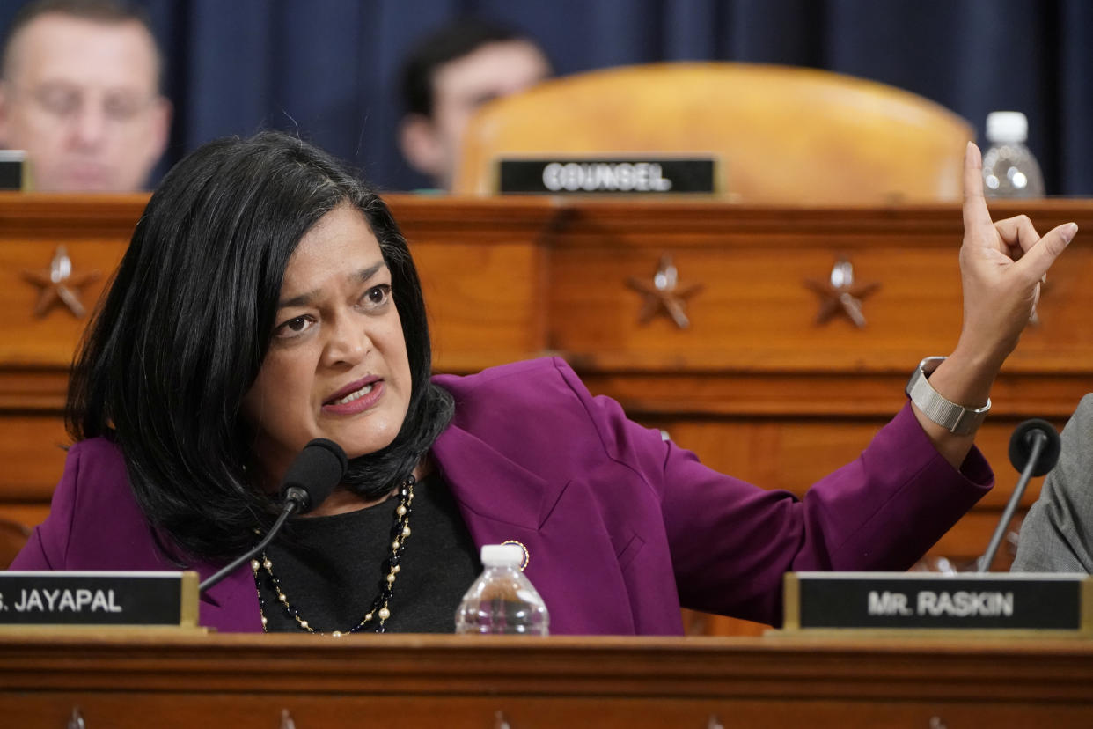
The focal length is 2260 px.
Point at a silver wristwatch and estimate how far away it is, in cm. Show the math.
Position in the image: (941, 404)
Edge pixels: (912, 374), (974, 430)
Size in pixels = sqrt((974 - 912)^2 + (430 - 374)^2) = 84 px
Physical size: about 9.0 cm
Depth = focal length * physical size / size in pixels = 2260 * 9.0 / 84 = 242.1 cm
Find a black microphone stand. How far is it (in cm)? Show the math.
Position in the image: (1032, 467)
Edge pixels: (983, 571), (1046, 421)
Size in pixels = sqrt((1046 - 983)^2 + (571 - 421)^2) = 163 px
Physical size: about 16.3 cm
Depth = focal length * physical size / size in pixels = 2260 * 16.3 / 163 = 226.0 cm
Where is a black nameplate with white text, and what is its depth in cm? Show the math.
Position in the image: (606, 175)
Edge pixels: (497, 177), (714, 175)
Size in pixels = sqrt((714 - 497)^2 + (177 - 175)^2) = 217 px
Physical size: about 32.8 cm
Depth = focal length * physical size / size in pixels = 2260 * 32.8 / 217 = 341.6 cm
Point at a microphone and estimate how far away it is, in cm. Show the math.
Position in the image: (298, 493)
Edge pixels: (203, 592), (339, 446)
Size in pixels = sqrt((339 - 203)^2 + (592 - 446)^2) = 200 px
Physical size: about 20.2 cm
Depth = focal length * physical size / size in pixels = 2260 * 20.2 / 200 = 228.3 cm
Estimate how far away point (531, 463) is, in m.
2.656
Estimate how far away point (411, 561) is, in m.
2.616
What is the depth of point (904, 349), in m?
3.324
